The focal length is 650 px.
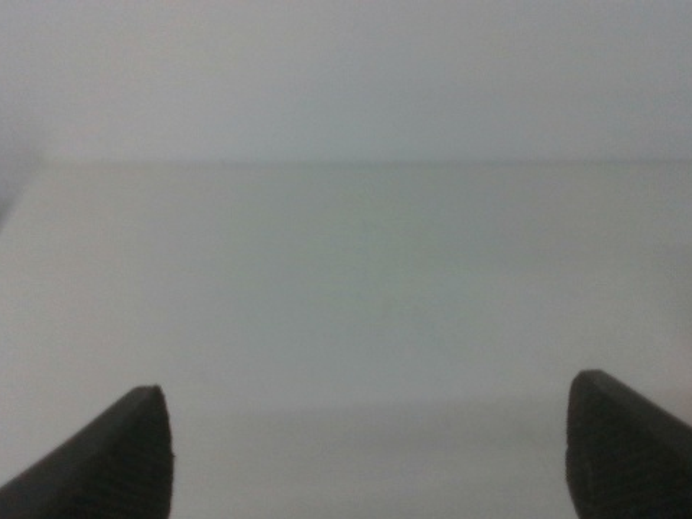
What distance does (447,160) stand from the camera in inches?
25.63

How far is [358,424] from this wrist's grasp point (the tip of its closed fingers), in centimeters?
24.9

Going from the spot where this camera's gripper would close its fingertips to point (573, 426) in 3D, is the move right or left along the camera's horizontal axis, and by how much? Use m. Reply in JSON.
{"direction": "right", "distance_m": 0.035}

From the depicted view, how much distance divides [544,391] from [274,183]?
32.4 centimetres

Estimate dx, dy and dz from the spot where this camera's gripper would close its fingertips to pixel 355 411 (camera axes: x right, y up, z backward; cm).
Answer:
(0.0, -5.5, -25.0)

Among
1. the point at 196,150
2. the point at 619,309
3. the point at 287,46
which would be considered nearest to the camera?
the point at 619,309

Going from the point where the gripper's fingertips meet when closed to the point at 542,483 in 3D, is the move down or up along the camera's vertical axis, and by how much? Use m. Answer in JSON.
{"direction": "down", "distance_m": 0.083}

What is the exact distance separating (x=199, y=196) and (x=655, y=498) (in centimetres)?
52.9

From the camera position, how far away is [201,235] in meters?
0.525

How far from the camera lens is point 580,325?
44.4 centimetres

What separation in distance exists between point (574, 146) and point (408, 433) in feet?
1.354

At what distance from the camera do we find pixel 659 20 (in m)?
0.595

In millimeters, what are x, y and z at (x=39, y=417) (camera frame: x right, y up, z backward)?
(-166, -86, -358)

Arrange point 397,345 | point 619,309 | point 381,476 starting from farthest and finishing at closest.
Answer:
point 619,309, point 397,345, point 381,476

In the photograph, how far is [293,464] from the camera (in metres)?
0.336

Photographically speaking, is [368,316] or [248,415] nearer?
[248,415]

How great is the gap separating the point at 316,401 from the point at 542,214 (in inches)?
11.95

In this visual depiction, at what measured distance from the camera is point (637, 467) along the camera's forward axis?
3.67 inches

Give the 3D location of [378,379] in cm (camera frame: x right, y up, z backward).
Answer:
(1.9, -7.2, -39.2)

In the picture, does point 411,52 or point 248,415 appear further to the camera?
point 411,52

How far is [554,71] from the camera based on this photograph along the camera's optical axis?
61.1cm

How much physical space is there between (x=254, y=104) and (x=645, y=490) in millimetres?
554

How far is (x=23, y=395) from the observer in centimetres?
37.1

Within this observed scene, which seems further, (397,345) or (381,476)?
(397,345)

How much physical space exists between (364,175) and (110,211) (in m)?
0.233

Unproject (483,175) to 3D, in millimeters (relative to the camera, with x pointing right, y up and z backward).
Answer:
(135, 83, -641)

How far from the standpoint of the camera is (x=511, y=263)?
50.9 centimetres
